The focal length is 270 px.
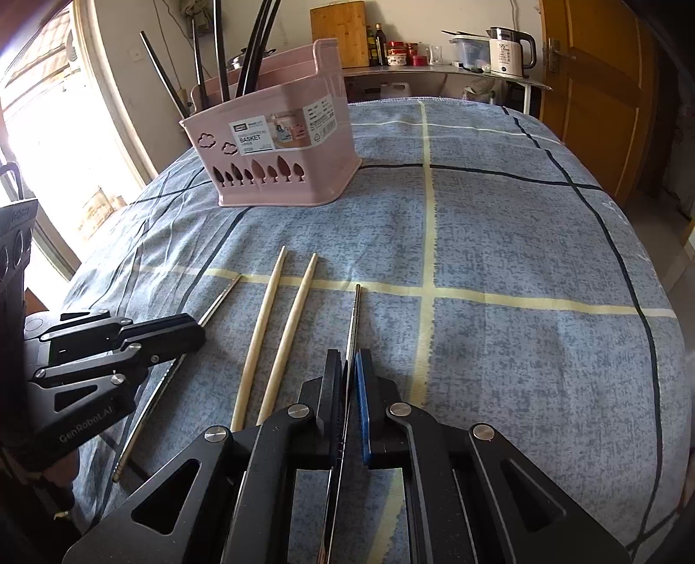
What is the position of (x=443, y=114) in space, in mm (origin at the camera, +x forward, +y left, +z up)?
(346, -160, 290)

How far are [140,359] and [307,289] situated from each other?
10.6 centimetres

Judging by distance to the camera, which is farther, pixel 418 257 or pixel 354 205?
pixel 354 205

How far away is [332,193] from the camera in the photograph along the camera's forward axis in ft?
0.725

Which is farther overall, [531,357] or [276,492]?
[531,357]

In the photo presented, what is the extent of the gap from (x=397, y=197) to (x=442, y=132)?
0.182 metres

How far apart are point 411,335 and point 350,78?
1.502 m

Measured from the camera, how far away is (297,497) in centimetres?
9.0

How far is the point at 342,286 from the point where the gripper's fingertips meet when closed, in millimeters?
49

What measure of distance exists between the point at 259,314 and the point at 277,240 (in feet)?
0.226

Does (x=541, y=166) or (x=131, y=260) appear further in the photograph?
(x=131, y=260)

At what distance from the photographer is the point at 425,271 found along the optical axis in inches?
6.05

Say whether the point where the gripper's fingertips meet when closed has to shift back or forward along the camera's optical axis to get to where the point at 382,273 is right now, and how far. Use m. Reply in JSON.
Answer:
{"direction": "forward", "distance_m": 0.029}

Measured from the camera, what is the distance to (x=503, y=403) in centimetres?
9.9

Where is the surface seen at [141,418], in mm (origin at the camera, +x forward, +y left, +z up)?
(120, 132, -82)

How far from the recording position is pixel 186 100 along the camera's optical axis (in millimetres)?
1010

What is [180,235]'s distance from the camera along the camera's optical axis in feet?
0.789

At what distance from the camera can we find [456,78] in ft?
3.263

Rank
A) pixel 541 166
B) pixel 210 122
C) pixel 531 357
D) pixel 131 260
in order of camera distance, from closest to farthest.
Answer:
pixel 531 357
pixel 210 122
pixel 541 166
pixel 131 260

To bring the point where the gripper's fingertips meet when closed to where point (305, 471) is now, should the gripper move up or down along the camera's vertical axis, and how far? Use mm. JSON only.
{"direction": "down", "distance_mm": 43}

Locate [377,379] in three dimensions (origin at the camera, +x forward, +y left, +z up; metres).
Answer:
(0.096, -0.012, -0.033)

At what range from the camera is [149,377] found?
0.142m

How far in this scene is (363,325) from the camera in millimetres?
139

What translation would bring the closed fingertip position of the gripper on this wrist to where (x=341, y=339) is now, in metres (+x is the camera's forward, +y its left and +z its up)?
(0.007, 0.003, 0.012)

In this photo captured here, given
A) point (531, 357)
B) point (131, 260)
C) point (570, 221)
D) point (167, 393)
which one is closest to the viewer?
point (531, 357)

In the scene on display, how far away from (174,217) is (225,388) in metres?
0.244

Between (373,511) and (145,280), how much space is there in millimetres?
261
